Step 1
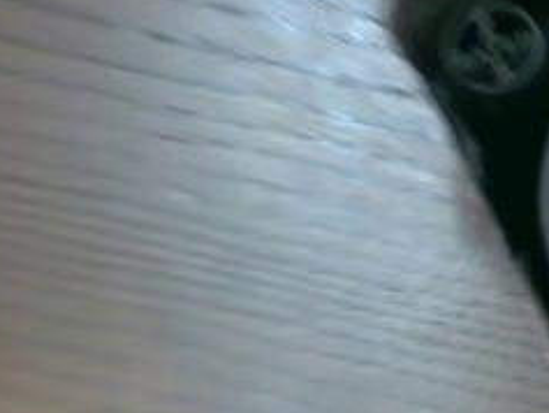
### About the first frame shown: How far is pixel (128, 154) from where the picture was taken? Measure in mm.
~105 millimeters

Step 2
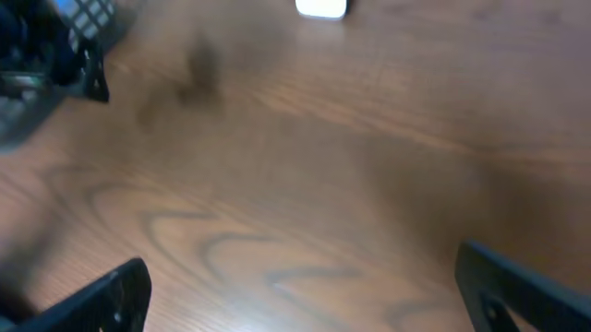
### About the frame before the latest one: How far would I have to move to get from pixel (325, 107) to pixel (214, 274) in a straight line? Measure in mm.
~36 millimeters

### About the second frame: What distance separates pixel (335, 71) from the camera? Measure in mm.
~467 millimeters

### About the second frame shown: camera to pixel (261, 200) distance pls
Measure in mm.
~395 millimeters

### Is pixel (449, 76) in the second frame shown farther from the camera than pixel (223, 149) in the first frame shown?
Yes

